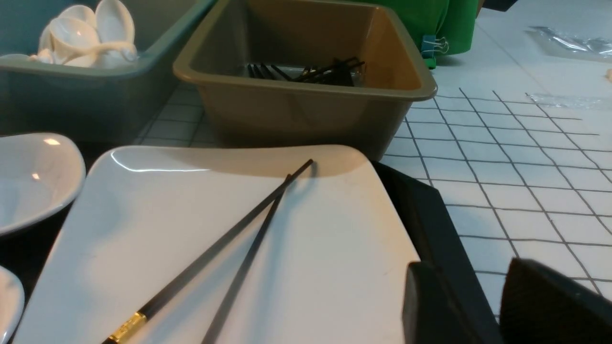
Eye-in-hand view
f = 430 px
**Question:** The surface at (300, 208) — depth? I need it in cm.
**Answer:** 35.4 cm

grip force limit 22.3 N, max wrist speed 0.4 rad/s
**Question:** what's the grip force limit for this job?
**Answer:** The grip force limit is 22.3 N.

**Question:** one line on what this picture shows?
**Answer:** A gripper camera view of two dark chopstick-like sticks on a white tray, with a brown bin and a container of white spoons behind it on a gridded surface.

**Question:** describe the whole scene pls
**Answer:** A white tray or board with rounded corners sits in the middle, with two thin dark sticks lying on it, one with a gold band near its end. Behind it is a brown bin with dark items inside, next to a bluish container of white spoons, and white dishes are partly visible on the left. The surface on the right is white with a black grid, and the dark gripper tips show at the bottom right.

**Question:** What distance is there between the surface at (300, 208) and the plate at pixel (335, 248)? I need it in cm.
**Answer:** 5.1 cm

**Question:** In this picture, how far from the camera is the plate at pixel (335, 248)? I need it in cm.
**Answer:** 32.0 cm

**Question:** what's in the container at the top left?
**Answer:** white plastic spoons

